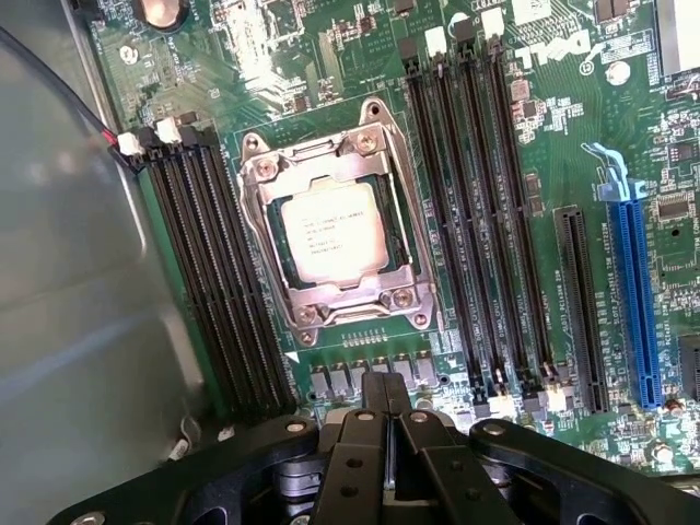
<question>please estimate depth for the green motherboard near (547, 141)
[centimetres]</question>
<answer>About 17.4 cm.</answer>
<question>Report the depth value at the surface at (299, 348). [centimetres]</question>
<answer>21.7 cm, roughly.</answer>
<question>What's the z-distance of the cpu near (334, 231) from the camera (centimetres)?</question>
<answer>About 19.1 cm.</answer>
